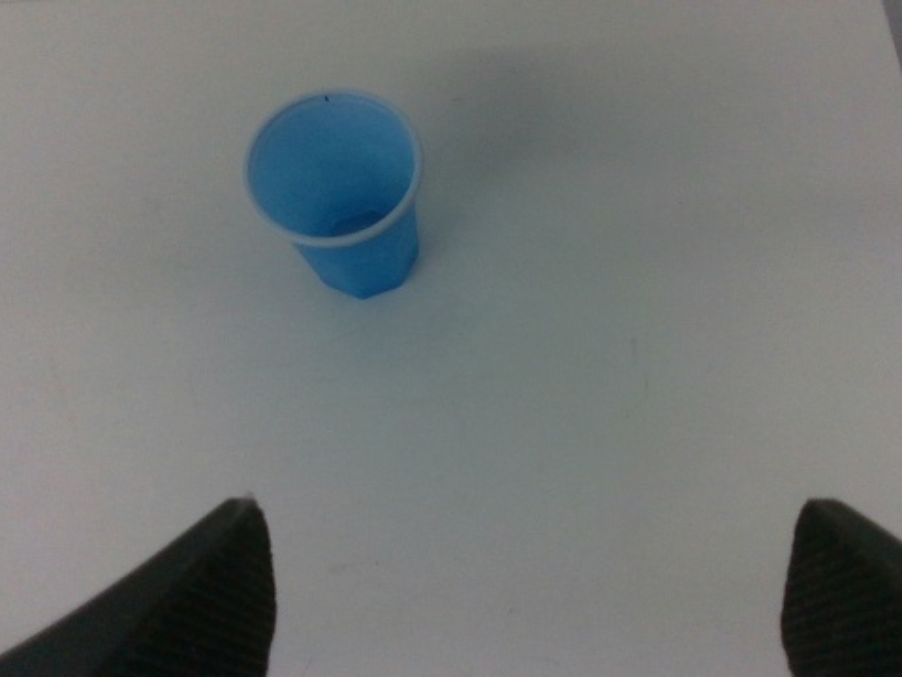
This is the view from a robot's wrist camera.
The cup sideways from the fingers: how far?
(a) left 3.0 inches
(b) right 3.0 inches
(a) left 3.0 inches
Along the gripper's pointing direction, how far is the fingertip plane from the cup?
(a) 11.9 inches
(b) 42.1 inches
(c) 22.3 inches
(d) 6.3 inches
(a) 11.9 inches
